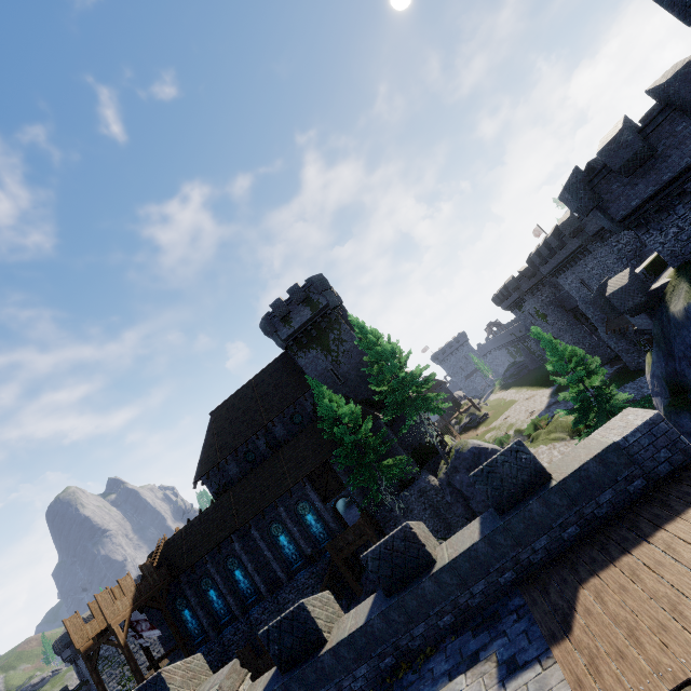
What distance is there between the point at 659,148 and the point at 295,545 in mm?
33896

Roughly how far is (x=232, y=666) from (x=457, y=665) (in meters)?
5.66

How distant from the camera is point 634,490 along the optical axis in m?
6.54

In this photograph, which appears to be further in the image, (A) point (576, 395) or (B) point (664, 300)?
(A) point (576, 395)

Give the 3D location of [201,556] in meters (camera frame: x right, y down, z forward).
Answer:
(-12.39, 18.14, 29.69)

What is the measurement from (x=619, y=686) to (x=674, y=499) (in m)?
3.32

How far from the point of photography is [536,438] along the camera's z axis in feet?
110

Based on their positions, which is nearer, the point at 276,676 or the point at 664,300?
the point at 276,676

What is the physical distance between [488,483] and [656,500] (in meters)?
2.78

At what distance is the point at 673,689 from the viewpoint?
372 cm

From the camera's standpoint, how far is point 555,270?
40.1m

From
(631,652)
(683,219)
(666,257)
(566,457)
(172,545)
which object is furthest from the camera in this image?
(172,545)

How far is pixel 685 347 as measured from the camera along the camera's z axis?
52.7 feet

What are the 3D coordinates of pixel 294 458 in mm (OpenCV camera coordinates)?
(-4479, 9853, 30172)

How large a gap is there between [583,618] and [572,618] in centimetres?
17

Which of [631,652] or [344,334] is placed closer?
[631,652]

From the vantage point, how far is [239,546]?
29188 millimetres

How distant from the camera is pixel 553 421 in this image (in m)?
34.2

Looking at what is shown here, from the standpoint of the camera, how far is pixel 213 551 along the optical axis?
30047 mm

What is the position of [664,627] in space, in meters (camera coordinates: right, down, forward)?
(3.96, 3.51, 4.29)

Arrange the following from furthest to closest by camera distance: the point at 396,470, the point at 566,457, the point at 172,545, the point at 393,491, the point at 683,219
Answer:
the point at 172,545
the point at 393,491
the point at 396,470
the point at 683,219
the point at 566,457

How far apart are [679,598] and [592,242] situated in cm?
3667

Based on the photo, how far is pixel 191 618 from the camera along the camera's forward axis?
29.8 m
